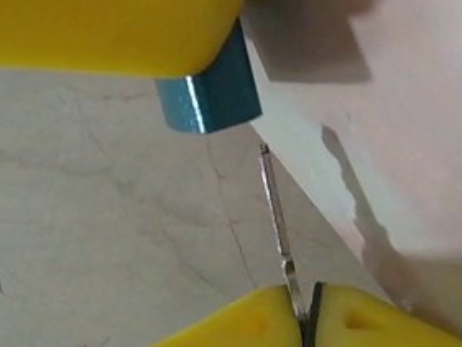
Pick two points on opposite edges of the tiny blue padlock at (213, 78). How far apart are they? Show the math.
Physical size ≈ 1.3 cm
Edge pixels: (159, 92), (250, 70)
Apparent size = √((250 - 159)² + (92 - 70)²) = 94 px
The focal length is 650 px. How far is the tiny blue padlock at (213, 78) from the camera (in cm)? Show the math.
Distance from the camera = focal length · physical size / apparent size = 650 · 1.3 / 94 = 9.0 cm
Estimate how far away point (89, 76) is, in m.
0.227
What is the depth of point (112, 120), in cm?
21.5
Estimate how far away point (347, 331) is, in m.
0.077
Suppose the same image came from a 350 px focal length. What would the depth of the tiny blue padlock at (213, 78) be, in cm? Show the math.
Distance from the camera = focal length · physical size / apparent size = 350 · 1.3 / 94 = 4.8 cm
